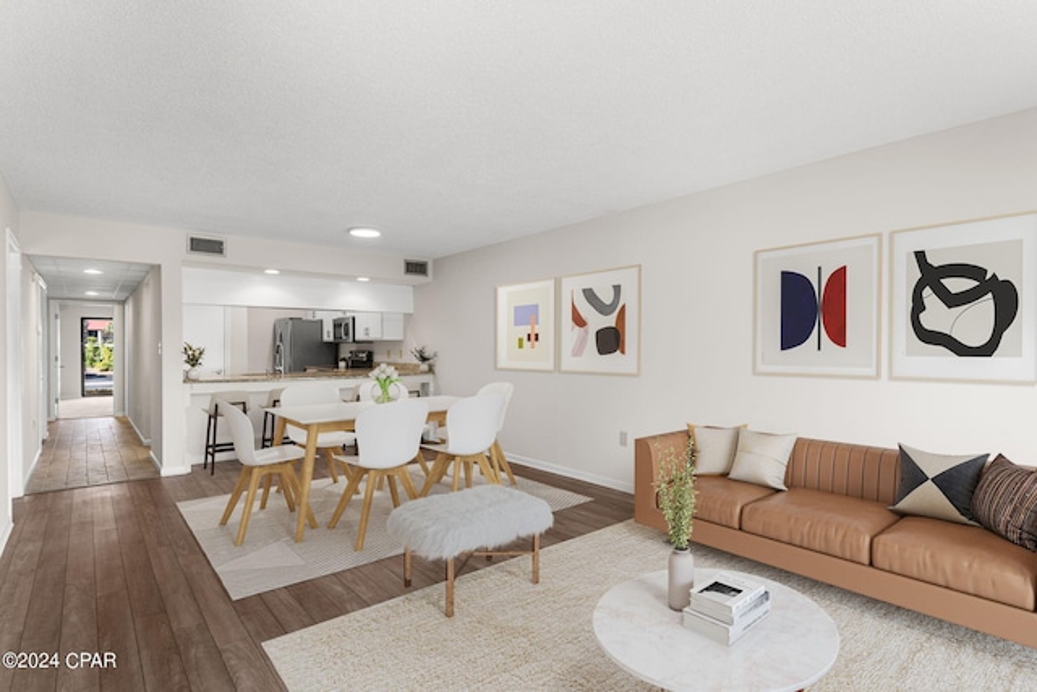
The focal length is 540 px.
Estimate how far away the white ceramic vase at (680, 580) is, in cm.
191.2
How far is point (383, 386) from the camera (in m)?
4.344
